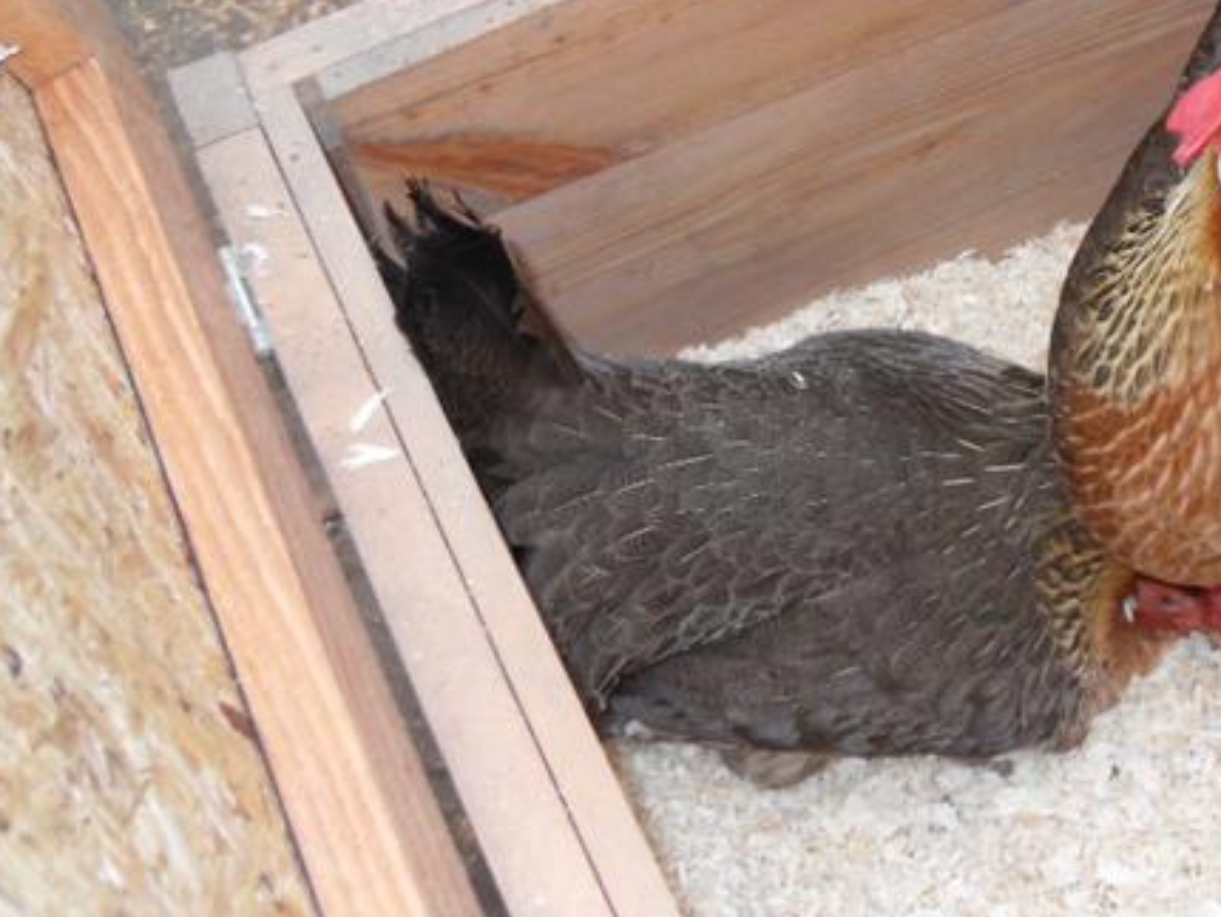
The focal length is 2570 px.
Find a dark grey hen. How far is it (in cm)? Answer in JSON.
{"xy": [785, 529], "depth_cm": 101.1}
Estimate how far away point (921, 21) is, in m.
1.094
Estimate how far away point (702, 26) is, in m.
1.022
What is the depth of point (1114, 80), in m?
1.195
